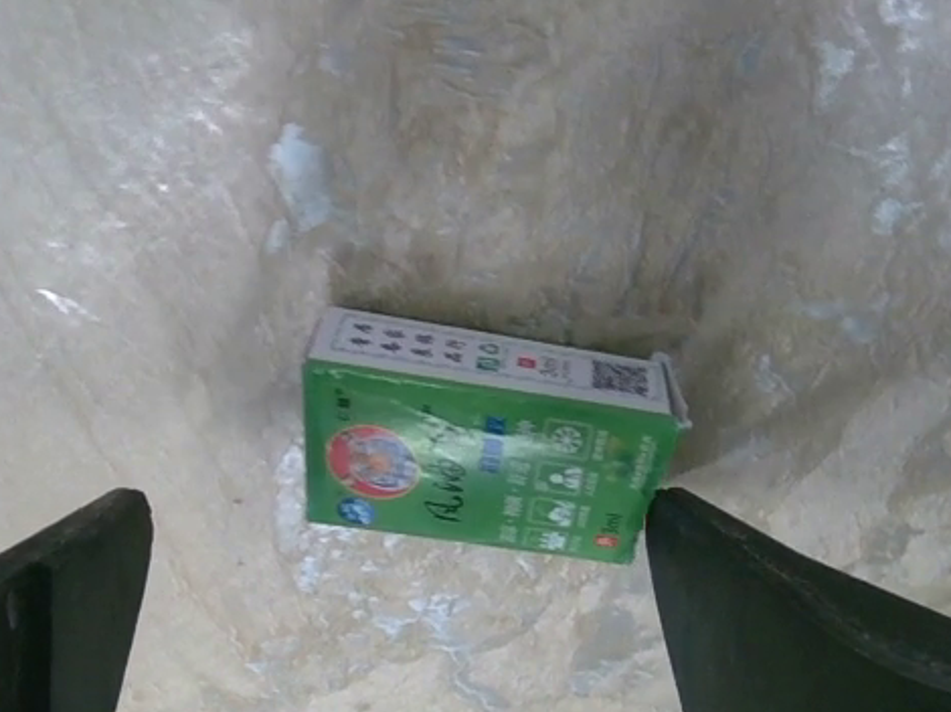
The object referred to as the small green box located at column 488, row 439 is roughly 2.2 inches long.
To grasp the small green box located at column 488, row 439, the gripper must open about 1.4 inches.
